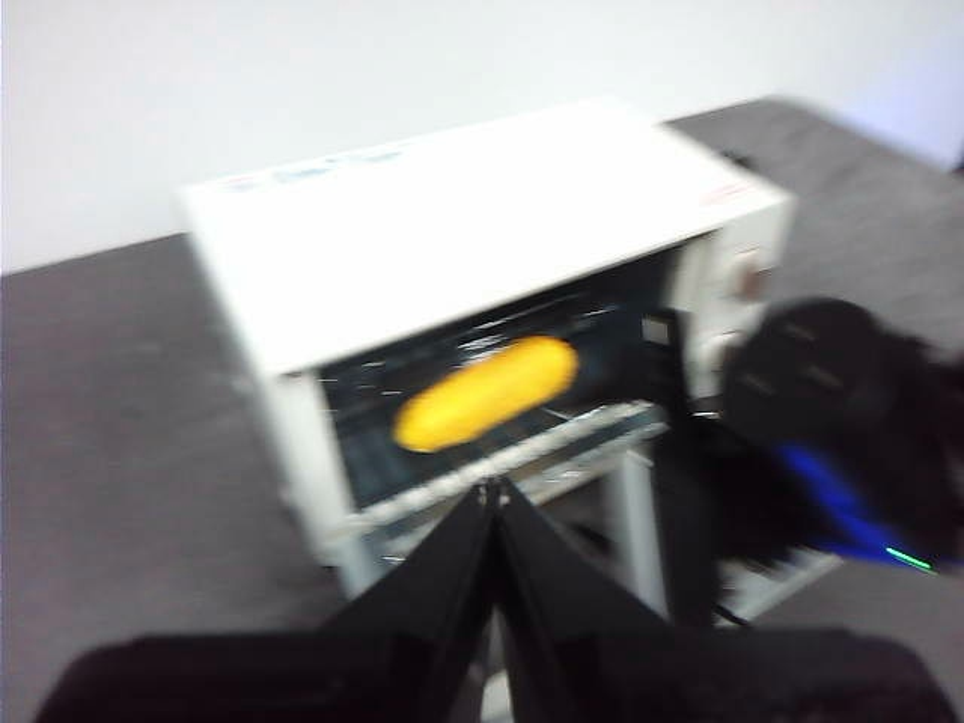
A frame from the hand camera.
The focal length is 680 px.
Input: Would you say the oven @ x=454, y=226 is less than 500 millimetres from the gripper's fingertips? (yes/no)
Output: Yes
